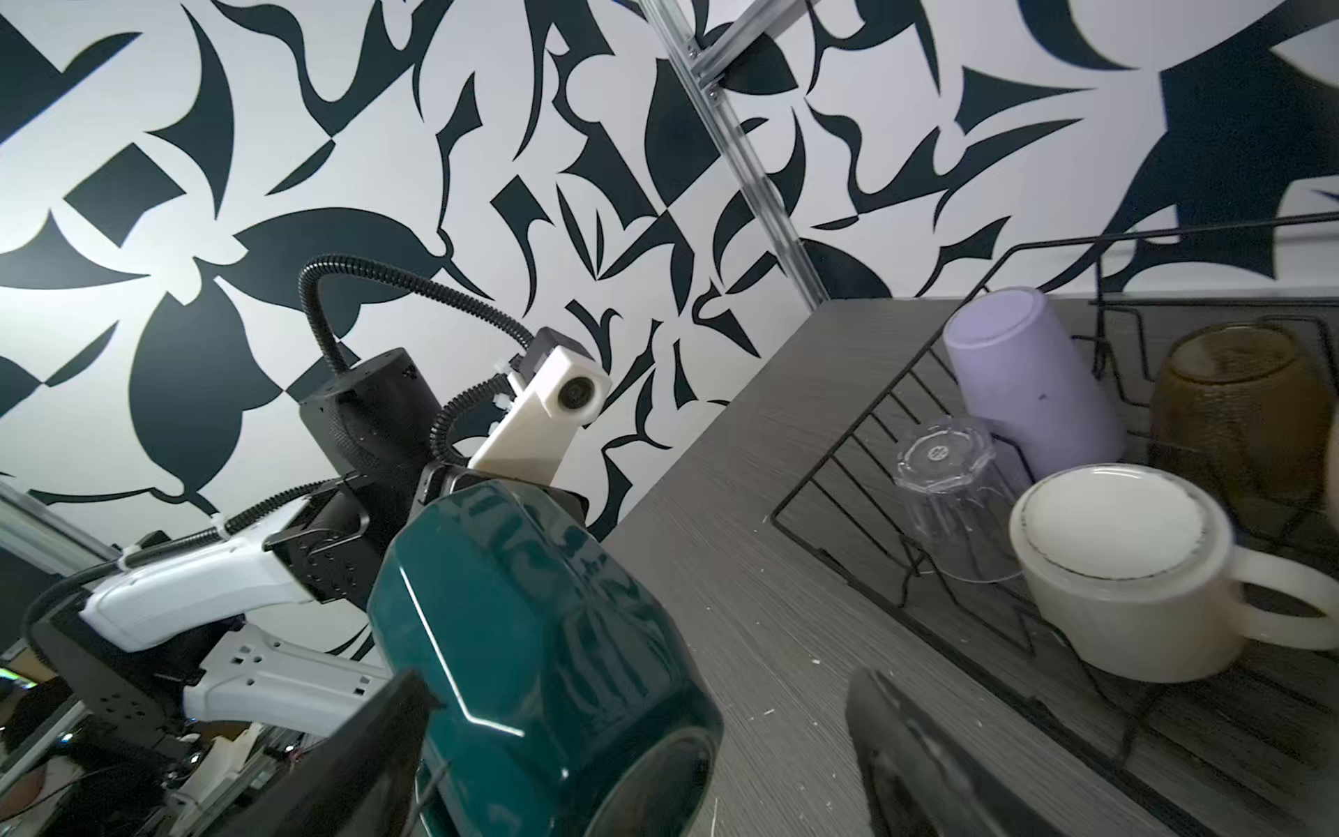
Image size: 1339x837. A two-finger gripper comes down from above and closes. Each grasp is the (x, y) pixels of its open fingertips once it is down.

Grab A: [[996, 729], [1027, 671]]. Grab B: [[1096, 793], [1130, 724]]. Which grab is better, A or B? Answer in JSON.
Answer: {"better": "A", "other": "misses"}

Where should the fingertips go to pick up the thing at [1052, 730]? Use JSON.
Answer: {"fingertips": [[992, 718], [1024, 677]]}

